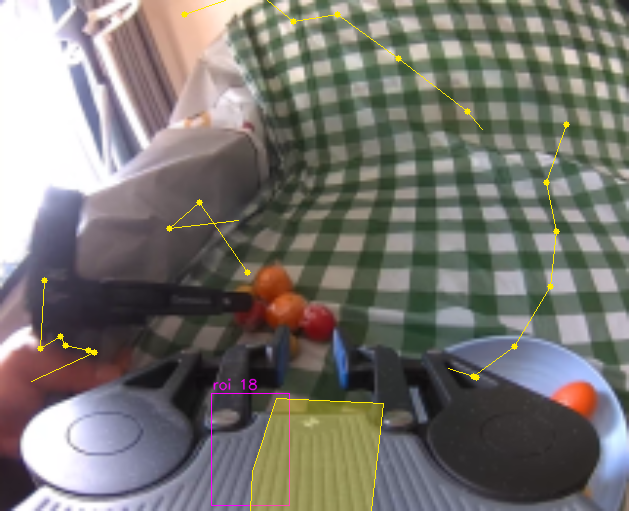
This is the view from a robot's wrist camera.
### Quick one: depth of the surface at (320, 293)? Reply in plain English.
Estimated at 313 mm.

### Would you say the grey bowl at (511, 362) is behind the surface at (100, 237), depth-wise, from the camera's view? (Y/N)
N

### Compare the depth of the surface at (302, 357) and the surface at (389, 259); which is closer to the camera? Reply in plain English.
The surface at (302, 357) is the nearer one.

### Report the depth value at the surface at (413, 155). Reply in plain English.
449 mm.

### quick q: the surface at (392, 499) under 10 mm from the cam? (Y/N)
N

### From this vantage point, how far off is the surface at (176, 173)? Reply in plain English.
353 mm from the camera.

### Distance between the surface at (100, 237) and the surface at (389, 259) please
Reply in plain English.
Just about 331 mm.

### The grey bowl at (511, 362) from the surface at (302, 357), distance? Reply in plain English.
177 mm or so.

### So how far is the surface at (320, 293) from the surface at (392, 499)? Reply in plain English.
Somewhere around 279 mm.

